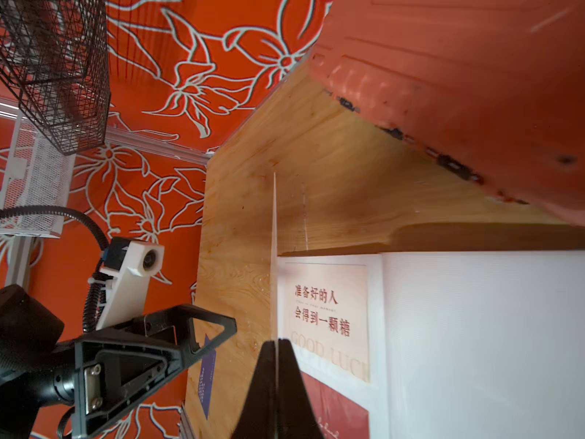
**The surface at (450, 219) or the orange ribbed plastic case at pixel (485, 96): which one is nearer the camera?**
orange ribbed plastic case at pixel (485, 96)

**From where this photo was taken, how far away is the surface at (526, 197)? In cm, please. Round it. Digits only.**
12

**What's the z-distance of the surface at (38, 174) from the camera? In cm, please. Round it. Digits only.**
56

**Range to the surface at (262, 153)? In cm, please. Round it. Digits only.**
50

